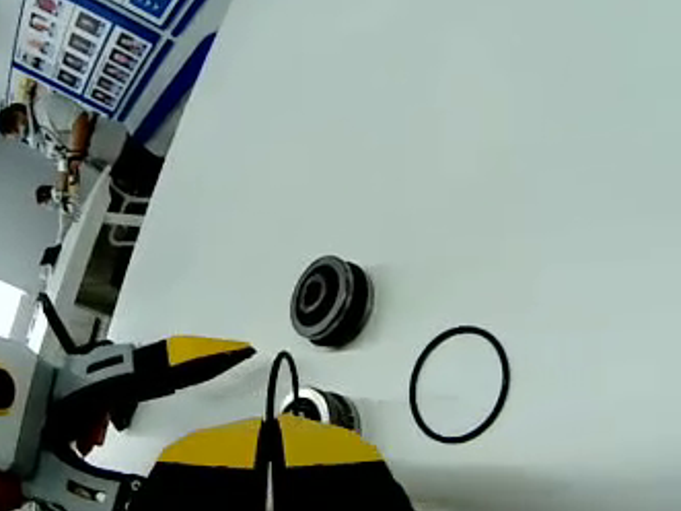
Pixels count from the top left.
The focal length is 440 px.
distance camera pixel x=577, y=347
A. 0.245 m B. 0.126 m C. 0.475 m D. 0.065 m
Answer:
B
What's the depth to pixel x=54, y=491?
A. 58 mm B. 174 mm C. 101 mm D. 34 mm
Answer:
B
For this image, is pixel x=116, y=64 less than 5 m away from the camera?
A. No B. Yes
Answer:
B
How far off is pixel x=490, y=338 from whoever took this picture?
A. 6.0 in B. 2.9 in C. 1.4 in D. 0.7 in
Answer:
A
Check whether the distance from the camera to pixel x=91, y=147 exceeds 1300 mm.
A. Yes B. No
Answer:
A
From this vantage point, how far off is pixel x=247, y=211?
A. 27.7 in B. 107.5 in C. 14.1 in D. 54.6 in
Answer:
C
